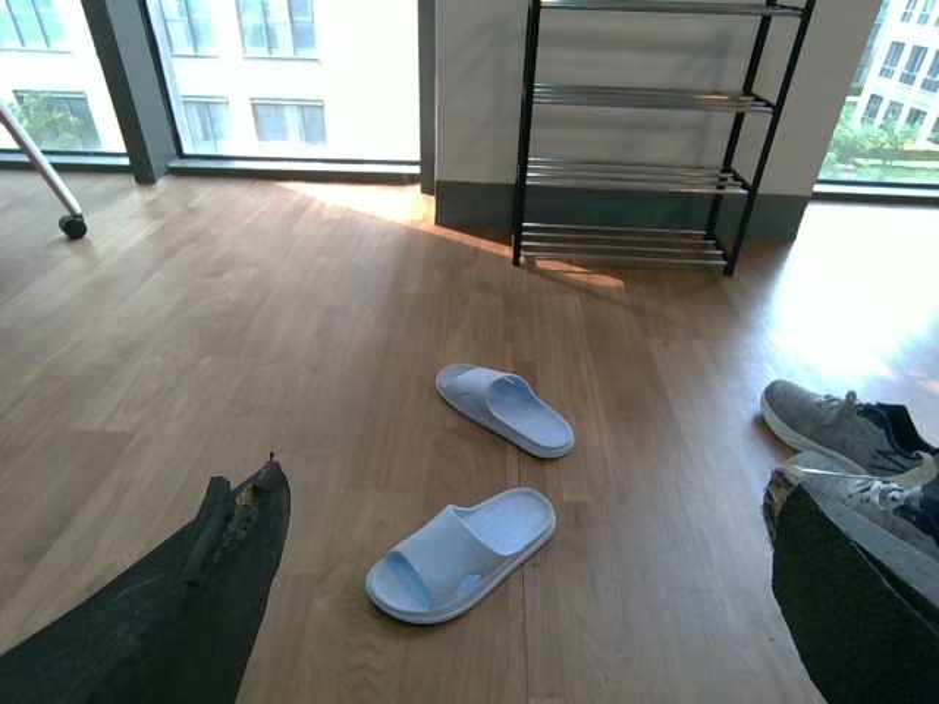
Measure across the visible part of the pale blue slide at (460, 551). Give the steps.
Actual size ~ 9.8 cm
Edge pixels: (434, 518), (490, 589)
Size in the image = sqrt((490 - 434)**2 + (589 - 518)**2) = 90 px
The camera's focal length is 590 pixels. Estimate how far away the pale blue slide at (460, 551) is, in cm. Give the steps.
Distance = focal length * actual size / size in the image = 590 * 9.8 / 90 = 64.2 cm
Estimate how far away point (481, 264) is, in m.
1.36
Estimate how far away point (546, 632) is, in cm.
60.8
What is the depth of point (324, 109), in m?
1.76
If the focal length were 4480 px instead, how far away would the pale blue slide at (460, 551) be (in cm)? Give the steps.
Distance = focal length * actual size / size in the image = 4480 * 9.8 / 90 = 487.8 cm
